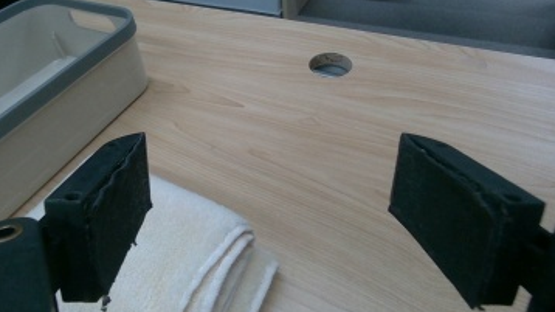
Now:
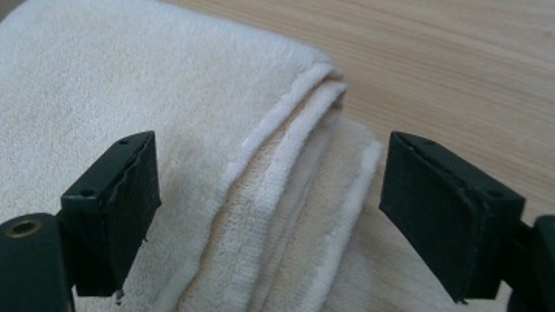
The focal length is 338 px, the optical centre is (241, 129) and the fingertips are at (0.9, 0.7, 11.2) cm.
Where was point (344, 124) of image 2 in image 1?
[257, 252]
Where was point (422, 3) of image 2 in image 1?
[314, 166]
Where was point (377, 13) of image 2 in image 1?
[288, 171]
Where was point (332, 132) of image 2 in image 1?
[248, 259]
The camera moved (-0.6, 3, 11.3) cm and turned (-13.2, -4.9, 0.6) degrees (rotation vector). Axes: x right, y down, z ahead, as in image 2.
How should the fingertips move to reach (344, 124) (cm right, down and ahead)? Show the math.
In image 1: (257, 252)
Lens distortion: small
Corrected for the turn = (257, 252) rotated by (13.2, 4.9, -0.6) degrees = (285, 170)
Shift in x = 285 - 344 = -59 px
Pixels from centre = 285 - 241 = 44 px
Depth = (focal length * move right - pixels from centre * move ahead) / shift = (338 * (-0.6) - 44 * 11.3) / (-59) = (-202.8 - 497.2) / (-59) = -700 / (-59) = 11.9 cm
Right of the camera = (x - centre x) * depth / focal length = (344 - 241) * 11.9 / 338 = 3.6 cm
Down from the camera = (y - centre y) * depth / focal length = (124 - 129) * 11.9 / 338 = -0.2 cm
Offset = (right, down, depth) - fingertips = (3.6, -0.2, 11.9) - (0.9, 0.7, 11.2) = (2.7, -0.9, 0.7) cm
Between the fingers? maybe
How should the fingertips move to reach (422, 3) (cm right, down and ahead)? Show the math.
In image 1: (314, 166)
Lens distortion: small
Corrected for the turn = (314, 166) rotated by (13.2, 4.9, -0.6) degrees = (345, 87)
Shift in y = 87 - 3 = 84 px
Pixels from centre = 87 - 129 = -42 px
Depth = (focal length * move down - pixels from centre * move ahead) / shift = (338 * 3 - (-42) * 11.3) / 84 = (1014 - (-474.6)) / 84 = 1488.6 / 84 = 17.7 cm
Right of the camera = (x - centre x) * depth / focal length = (422 - 241) * 17.7 / 338 = 9.5 cm
Down from the camera = (y - centre y) * depth / focal length = (3 - 129) * 17.7 / 338 = -6.6 cm
Offset = (right, down, depth) - fingertips = (9.5, -6.6, 17.7) - (0.9, 0.7, 11.2) = (8.6, -7.3, 6.5) cm
Between the fingers? no
